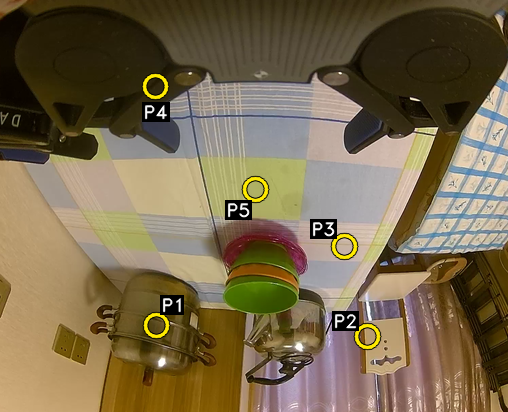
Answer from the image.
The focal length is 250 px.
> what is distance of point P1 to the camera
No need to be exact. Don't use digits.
Twenty-three inches
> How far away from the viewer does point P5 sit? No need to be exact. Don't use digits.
Eighteen inches
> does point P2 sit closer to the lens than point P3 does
Nope
